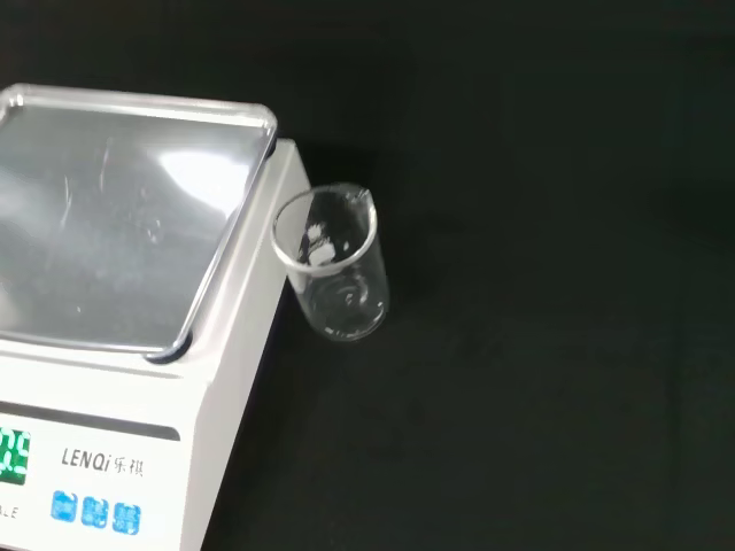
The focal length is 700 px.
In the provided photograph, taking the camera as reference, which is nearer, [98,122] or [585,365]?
[585,365]

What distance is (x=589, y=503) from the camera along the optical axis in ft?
1.091

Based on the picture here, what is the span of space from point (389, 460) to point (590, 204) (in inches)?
7.78

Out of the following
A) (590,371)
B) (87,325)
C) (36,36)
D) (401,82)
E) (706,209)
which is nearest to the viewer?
(87,325)

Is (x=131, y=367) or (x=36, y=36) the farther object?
(x=36, y=36)

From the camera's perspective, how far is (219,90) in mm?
526

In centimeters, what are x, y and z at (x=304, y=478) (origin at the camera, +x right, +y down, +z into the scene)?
(-3.3, 10.2, 35.6)

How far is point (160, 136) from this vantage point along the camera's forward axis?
40.2 centimetres

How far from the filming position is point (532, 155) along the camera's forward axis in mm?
454

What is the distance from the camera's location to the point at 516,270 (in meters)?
0.408

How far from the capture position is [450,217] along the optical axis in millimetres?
435

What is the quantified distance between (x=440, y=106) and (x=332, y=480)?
26.8 centimetres

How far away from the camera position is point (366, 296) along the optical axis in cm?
37.0

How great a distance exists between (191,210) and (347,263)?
0.308 ft

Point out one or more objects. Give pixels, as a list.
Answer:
- beaker (331, 263)

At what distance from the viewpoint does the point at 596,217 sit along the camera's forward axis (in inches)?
16.59

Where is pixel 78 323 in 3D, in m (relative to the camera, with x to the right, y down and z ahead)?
(-0.139, 0.022, 0.336)

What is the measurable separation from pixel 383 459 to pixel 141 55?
0.386 m
